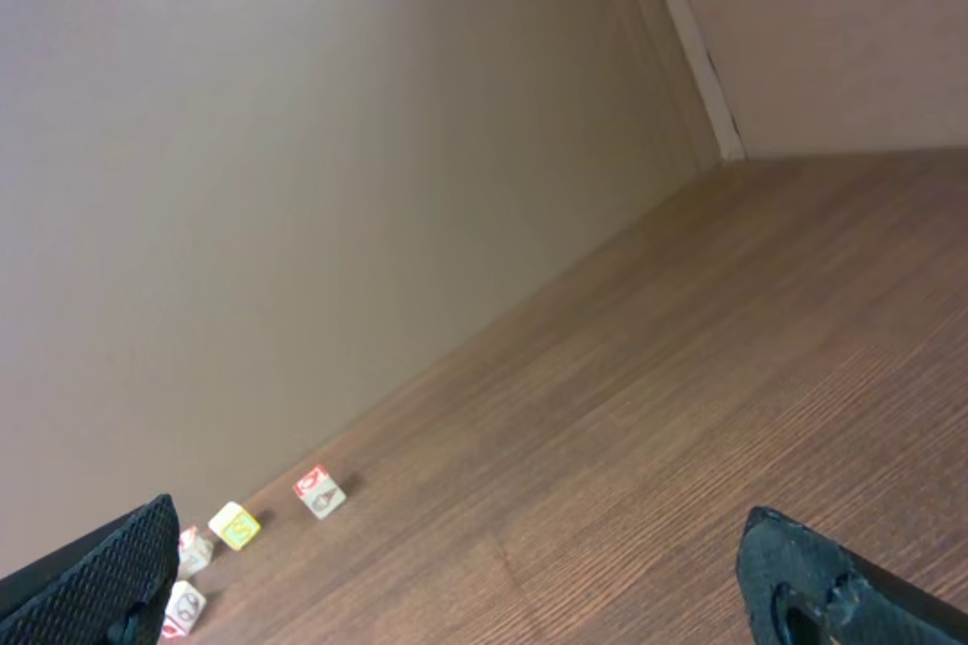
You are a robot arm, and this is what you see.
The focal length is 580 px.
What's the approach-axis offset to the cube at (318, 491) from the fingertips?
Answer:
320 millimeters or so.
Which way to the cube at (318, 491) from the tool tip, left or right?
Answer:
Left, no doubt.
